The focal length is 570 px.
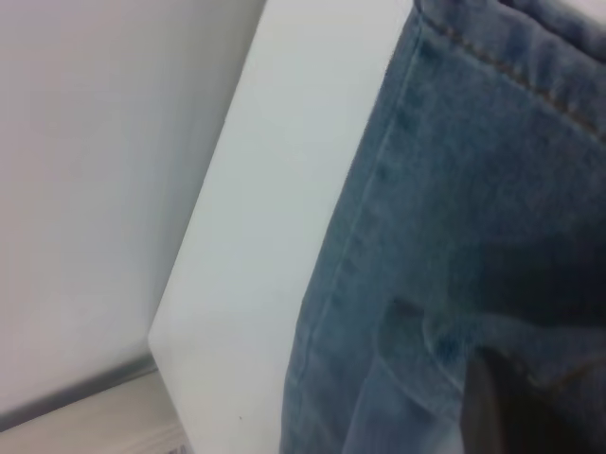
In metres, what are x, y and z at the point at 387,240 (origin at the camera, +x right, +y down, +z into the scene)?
(0.049, 0.005, 0.314)

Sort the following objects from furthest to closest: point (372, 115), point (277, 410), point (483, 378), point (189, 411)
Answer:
1. point (189, 411)
2. point (277, 410)
3. point (372, 115)
4. point (483, 378)

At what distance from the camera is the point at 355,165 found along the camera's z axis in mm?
317

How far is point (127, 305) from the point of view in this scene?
776 millimetres

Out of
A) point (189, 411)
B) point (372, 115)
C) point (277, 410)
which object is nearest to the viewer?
point (372, 115)

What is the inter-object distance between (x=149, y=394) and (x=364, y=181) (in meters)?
0.794

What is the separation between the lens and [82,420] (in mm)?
935

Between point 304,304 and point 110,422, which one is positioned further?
point 110,422

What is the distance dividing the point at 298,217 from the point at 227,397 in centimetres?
33.9

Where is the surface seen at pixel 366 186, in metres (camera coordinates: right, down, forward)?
(0.038, -0.025, 0.319)

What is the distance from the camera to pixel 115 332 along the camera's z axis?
2.743ft

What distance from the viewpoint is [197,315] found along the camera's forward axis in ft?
2.176

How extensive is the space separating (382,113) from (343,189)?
0.197 ft

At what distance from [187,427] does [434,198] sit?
2.373ft

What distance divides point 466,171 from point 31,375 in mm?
747

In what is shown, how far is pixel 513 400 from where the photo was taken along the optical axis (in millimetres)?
99

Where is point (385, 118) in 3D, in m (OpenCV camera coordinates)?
(0.044, -0.056, 0.286)

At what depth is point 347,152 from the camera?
1.052ft

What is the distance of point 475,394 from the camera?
0.115m

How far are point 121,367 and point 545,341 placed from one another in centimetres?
88.0

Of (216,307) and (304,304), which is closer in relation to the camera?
(304,304)

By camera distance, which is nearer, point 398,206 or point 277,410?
point 398,206

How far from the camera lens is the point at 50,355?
30.99 inches
